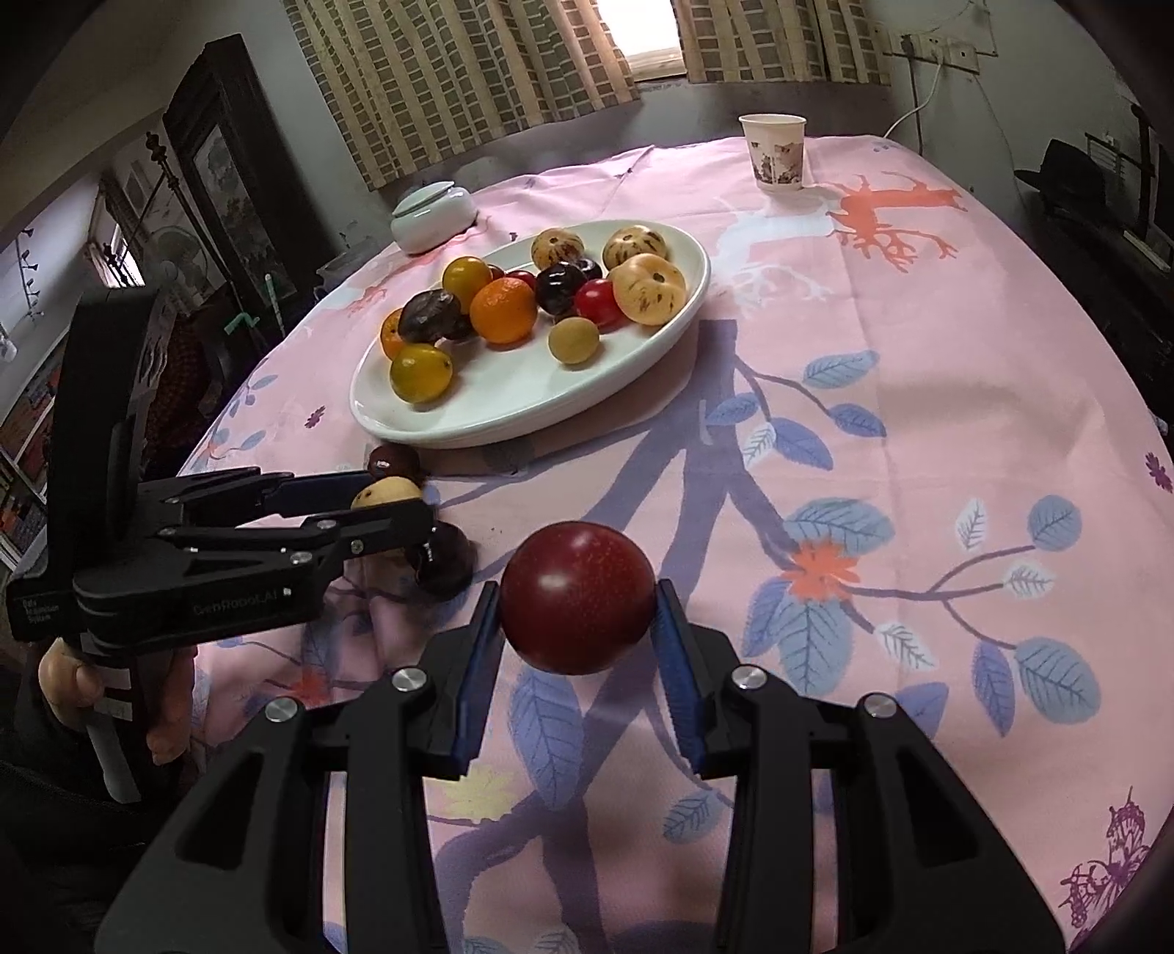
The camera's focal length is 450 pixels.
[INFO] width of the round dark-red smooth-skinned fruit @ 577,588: 4 centimetres
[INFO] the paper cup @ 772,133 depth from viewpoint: 32 centimetres
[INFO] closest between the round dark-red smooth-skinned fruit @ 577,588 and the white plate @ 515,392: the round dark-red smooth-skinned fruit
